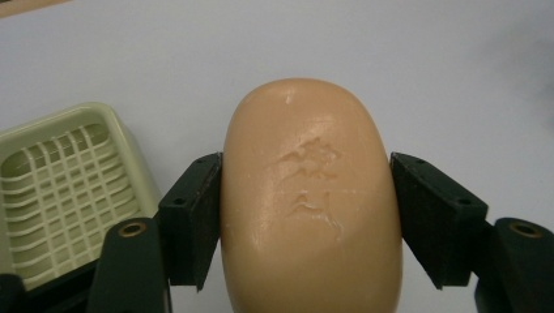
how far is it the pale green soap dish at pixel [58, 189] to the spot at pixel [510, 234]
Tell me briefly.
Around 21.9 cm.

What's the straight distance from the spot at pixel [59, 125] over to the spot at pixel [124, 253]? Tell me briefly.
About 17.7 cm, straight-line.

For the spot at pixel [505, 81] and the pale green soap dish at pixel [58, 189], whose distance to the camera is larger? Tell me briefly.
The spot at pixel [505, 81], by depth.

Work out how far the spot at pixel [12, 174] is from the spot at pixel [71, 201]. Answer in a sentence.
The distance is about 4.7 cm.

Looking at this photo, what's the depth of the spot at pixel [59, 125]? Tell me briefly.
Looks like 18.7 cm.

